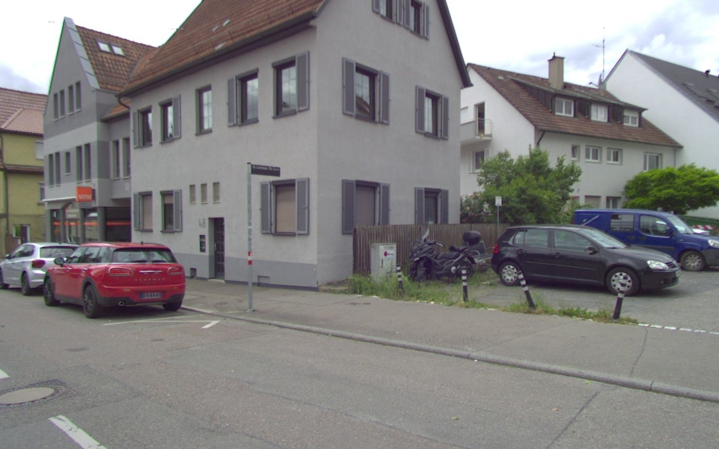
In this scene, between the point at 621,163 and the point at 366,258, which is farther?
the point at 621,163

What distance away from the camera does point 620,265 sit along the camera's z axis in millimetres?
10276

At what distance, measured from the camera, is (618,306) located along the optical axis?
8.69m

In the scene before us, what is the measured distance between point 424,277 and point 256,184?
5.42 metres

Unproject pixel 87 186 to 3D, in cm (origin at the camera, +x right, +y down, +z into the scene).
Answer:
(-1215, -166, 2167)

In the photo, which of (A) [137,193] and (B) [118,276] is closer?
(B) [118,276]

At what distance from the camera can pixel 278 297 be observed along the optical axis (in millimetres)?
11291

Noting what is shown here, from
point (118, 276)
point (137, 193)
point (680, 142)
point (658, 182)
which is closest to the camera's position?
point (118, 276)

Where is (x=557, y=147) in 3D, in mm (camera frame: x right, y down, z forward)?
(10525, -3984, 25383)

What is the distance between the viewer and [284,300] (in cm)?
1083

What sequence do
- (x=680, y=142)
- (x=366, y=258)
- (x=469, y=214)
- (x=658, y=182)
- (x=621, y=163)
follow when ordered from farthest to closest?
(x=680, y=142) → (x=621, y=163) → (x=658, y=182) → (x=469, y=214) → (x=366, y=258)

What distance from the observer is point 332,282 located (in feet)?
40.7

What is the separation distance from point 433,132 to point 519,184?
368cm

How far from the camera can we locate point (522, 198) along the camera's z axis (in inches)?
679

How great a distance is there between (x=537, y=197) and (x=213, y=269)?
36.9ft

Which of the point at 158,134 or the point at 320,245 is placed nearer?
the point at 320,245

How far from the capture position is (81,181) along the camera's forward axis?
22954 mm

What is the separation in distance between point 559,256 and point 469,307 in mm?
3199

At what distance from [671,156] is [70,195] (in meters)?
34.7

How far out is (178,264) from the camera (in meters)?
9.98

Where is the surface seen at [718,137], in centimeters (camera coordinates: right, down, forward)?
(2136, -504, 2817)

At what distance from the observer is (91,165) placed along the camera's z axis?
22.1 meters

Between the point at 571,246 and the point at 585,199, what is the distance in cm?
1679
